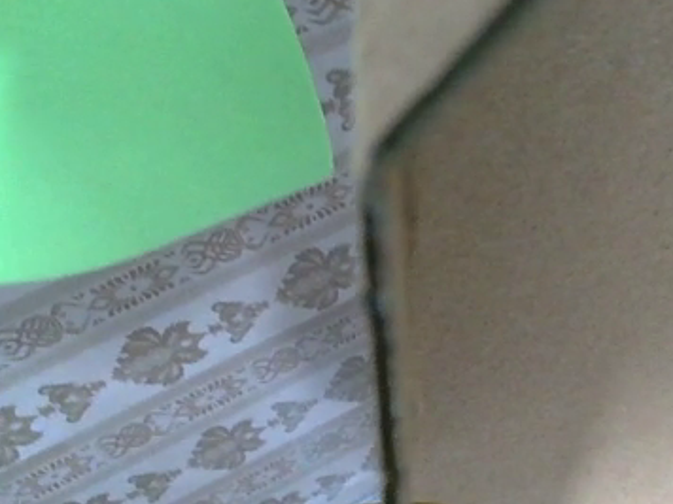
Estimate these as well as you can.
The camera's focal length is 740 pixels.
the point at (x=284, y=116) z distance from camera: 13.5 cm.
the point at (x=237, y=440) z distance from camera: 66.5 cm.
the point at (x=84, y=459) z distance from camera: 60.4 cm.
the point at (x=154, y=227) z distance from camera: 14.9 cm.
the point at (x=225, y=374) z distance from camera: 60.7 cm.
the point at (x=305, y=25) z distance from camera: 44.3 cm.
